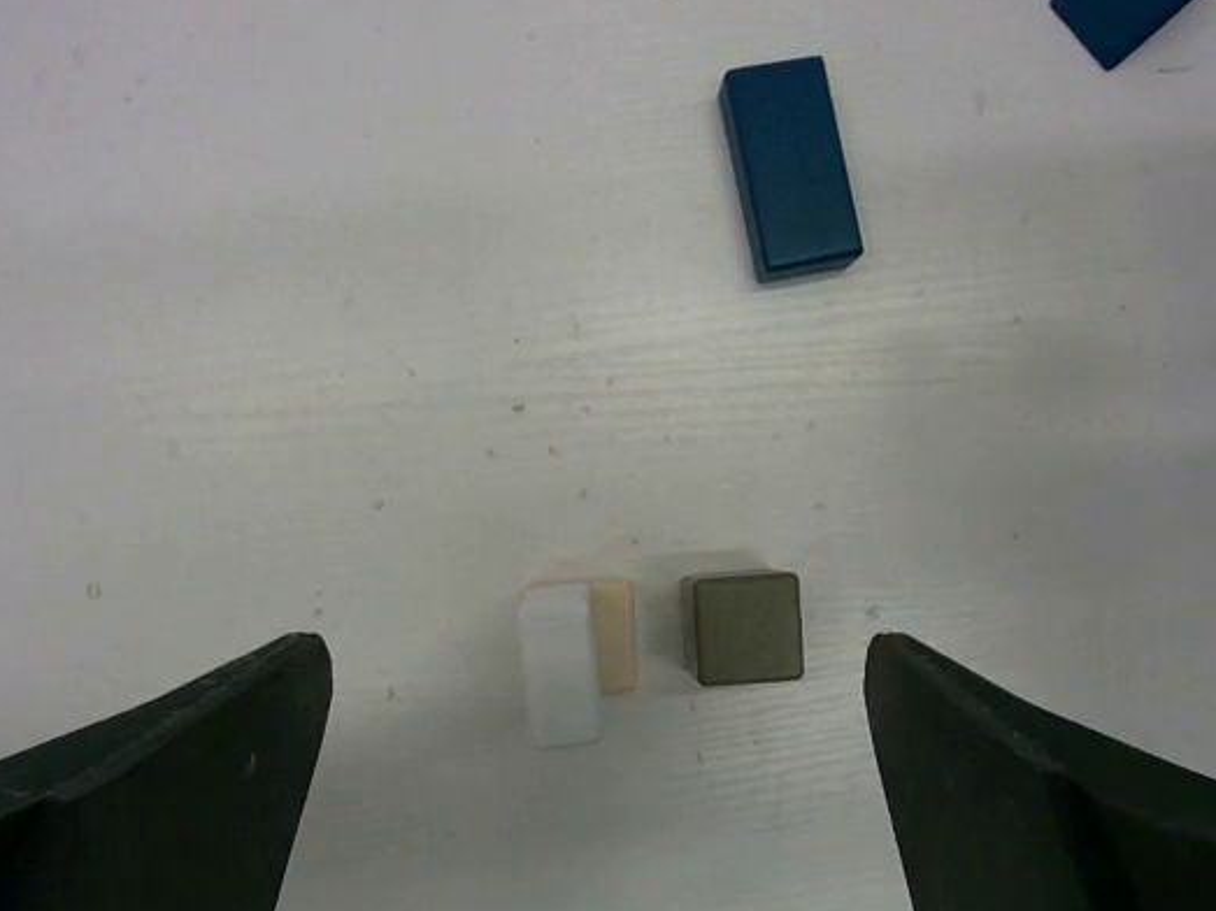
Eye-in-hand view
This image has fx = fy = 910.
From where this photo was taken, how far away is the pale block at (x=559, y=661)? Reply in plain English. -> I'd say 18.7 cm.
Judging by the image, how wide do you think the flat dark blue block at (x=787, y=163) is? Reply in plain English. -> Around 3.2 cm, I'd say.
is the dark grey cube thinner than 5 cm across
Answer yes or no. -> yes
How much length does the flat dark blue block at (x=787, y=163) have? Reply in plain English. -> That's around 6.2 cm.
